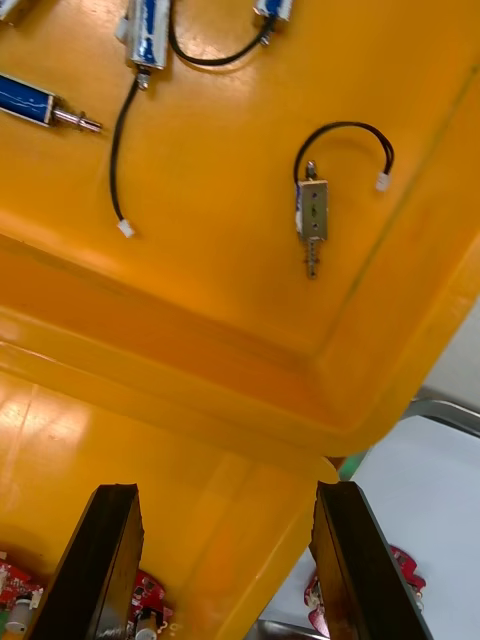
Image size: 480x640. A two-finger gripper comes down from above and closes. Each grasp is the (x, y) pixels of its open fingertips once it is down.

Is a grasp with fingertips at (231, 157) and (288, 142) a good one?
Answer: No

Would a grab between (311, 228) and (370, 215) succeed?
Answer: No

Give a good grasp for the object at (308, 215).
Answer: [[269, 223], [346, 207]]

